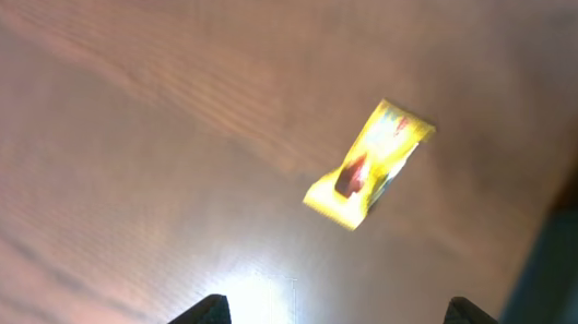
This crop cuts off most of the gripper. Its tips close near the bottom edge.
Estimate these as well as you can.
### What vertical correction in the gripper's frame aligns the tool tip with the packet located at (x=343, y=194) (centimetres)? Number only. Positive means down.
6.8

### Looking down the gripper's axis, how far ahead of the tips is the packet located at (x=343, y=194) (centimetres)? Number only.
20.4

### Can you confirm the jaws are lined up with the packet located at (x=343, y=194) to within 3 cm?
No

